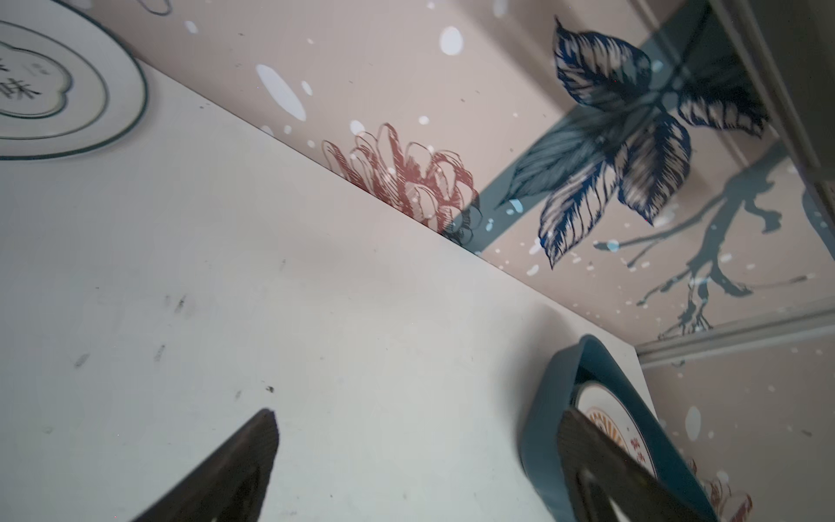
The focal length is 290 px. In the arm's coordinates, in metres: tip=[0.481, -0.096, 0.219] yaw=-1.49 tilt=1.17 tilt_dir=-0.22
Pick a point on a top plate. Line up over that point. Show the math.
Top plate: at (74, 88)
Where the gripper would land: (262, 454)
Error right in the image ≈ -0.224 m
Error up in the image ≈ 0.245 m
Image right, in the arm's axes = (cos(yaw), sin(yaw)) = (cos(-1.49), sin(-1.49)) = (0.081, -0.997)
Image up, in the arm's axes = (-sin(yaw), cos(yaw)) = (0.997, 0.081)
Move = error right × image right + error up × image up = -0.224 × (0.081, -0.997) + 0.245 × (0.997, 0.081) = (0.226, 0.243) m
Target = tip + move = (0.481, -0.096) + (0.226, 0.243) = (0.707, 0.147) m
Length of the move = √(0.226² + 0.243²) = 0.332 m
Lined up to begin with (within 0.02 m)? 0.332 ≥ 0.02, so no
